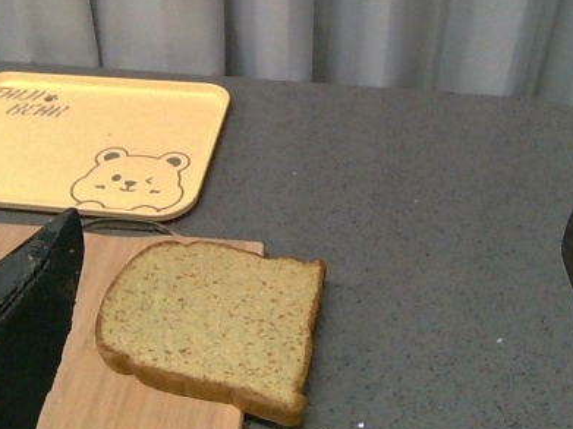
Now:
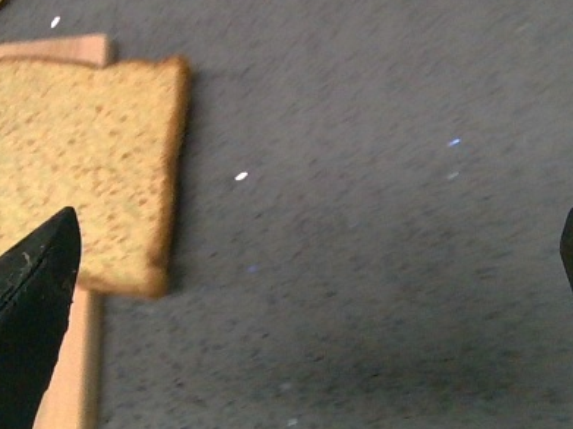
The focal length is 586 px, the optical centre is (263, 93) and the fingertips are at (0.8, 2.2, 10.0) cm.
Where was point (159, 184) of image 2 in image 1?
[304, 339]
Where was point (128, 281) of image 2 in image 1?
[280, 399]
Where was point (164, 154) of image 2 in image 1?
[308, 320]
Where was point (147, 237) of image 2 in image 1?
[294, 372]
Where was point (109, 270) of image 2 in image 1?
[266, 389]
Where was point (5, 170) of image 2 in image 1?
[196, 311]
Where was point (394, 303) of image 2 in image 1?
out of view
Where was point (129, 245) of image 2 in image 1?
[281, 375]
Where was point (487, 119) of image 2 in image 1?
[541, 347]
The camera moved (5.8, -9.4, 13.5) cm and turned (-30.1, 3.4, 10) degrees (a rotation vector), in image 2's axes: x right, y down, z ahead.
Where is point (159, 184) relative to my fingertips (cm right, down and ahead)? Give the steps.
Same point in image 1: (304, 339)
Lens distortion: small
With the camera's turn undone = (304, 339) rotated by (30.1, -3.4, -10) degrees = (280, 12)
Shift in y = 12 − 184 = -172 px
Pixels from centre = 12 − 93 = -81 px
Depth = (focal length × move down − pixels from centre × move ahead) ÷ shift = (586 × (-9.4) − (-81) × 13.5) ÷ (-172) = (-5508.4 − (-1093.5)) ÷ (-172) = -4414.9 ÷ (-172) = 25.7 cm
Right of the camera = (x − centre x) × depth ÷ focal length = (159 − 263) × 25.7 ÷ 586 = -4.6 cm
Down from the camera = (y − centre y) × depth ÷ focal length = (184 − 93) × 25.7 ÷ 586 = 4.0 cm
Offset = (right, down, depth) − fingertips = (-4.6, 4.0, 25.7) − (0.8, 2.2, 10.0) = (-5.4, 1.8, 15.7) cm
Between the fingers? no
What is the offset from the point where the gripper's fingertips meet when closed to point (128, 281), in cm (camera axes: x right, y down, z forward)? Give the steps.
Same point in image 1: (280, 399)
Lens distortion: small
With the camera's turn undone = (280, 399) rotated by (30.1, -3.4, -10) degrees = (266, 65)
Shift in y = 65 − 281 = -216 px
Pixels from centre = 65 − 93 = -28 px
Depth = (focal length × move down − pixels from centre × move ahead) ÷ shift = (586 × (-9.4) − (-28) × 13.5) ÷ (-216) = (-5508.4 − (-378)) ÷ (-216) = -5130.4 ÷ (-216) = 23.8 cm
Right of the camera = (x − centre x) × depth ÷ focal length = (128 − 263) × 23.8 ÷ 586 = -5.5 cm
Down from the camera = (y − centre y) × depth ÷ focal length = (281 − 93) × 23.8 ÷ 586 = 7.6 cm
Offset = (right, down, depth) − fingertips = (-5.5, 7.6, 23.8) − (0.8, 2.2, 10.0) = (-6.3, 5.4, 13.8) cm
Between the fingers? no
